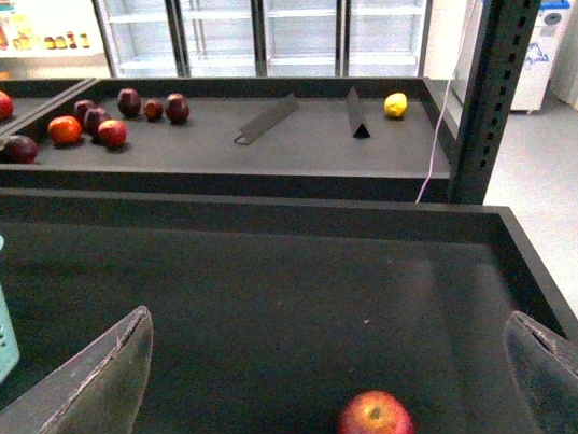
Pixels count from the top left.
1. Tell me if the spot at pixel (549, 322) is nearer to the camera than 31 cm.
nope
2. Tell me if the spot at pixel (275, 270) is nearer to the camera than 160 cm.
yep
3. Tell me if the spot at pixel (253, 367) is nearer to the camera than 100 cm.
yep
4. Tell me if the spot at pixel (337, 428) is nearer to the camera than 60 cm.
yep
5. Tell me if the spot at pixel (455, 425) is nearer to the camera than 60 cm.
yep
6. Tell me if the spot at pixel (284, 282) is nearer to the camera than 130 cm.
yep
